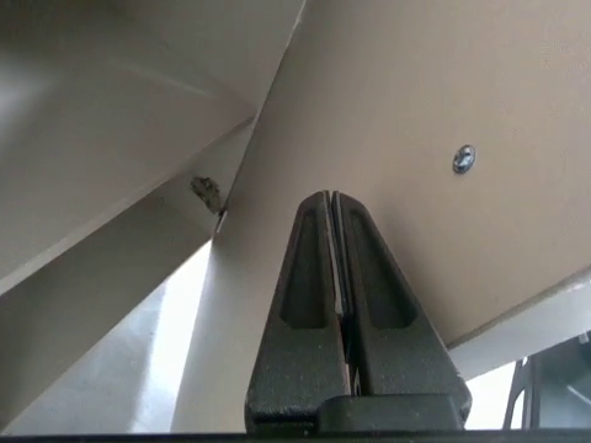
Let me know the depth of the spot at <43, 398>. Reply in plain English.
The z-distance from the camera to the spot at <43, 398> is 59.8 centimetres.
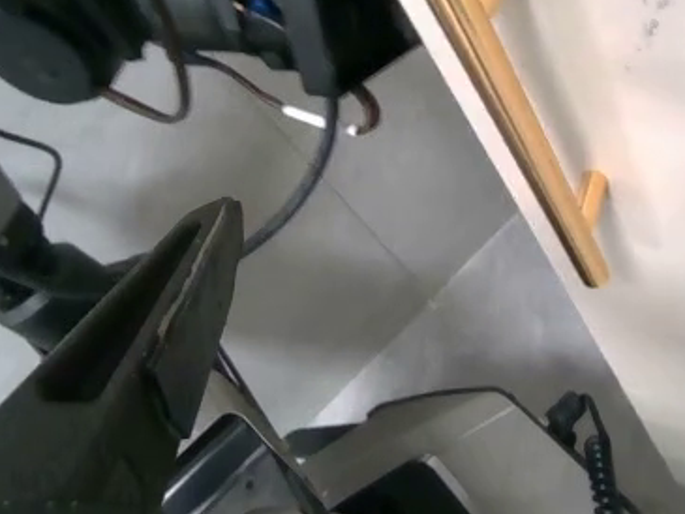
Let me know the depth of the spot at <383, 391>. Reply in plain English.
The z-distance from the camera to the spot at <383, 391> is 102.8 centimetres.
